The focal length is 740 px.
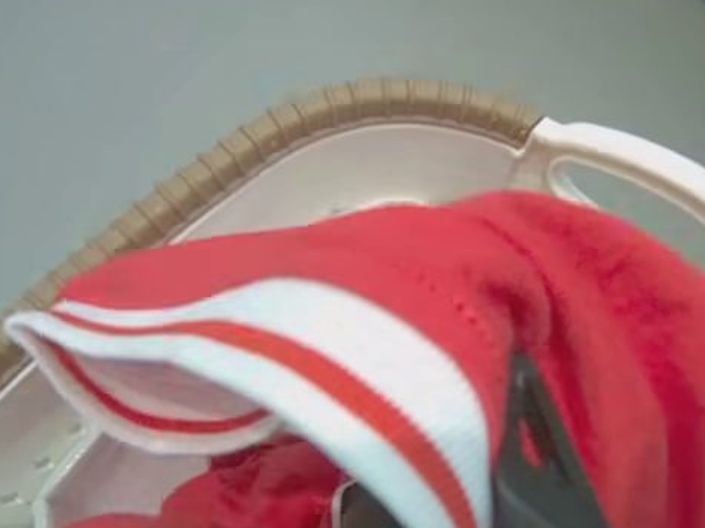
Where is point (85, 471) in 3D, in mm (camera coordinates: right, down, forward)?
(-76, 60, 218)

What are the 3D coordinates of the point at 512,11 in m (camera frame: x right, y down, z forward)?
(0.091, -0.142, 0.419)

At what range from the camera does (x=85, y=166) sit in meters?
0.38

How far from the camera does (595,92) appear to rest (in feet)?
1.31

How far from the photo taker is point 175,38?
0.41 meters

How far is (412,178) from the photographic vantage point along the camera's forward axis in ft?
0.74

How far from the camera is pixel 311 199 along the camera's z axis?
222mm

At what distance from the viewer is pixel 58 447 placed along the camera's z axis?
21.4 cm

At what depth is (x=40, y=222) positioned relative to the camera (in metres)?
0.37

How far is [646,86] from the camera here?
40.2 cm

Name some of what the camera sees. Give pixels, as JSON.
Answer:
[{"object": "basket", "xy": [216, 165]}]
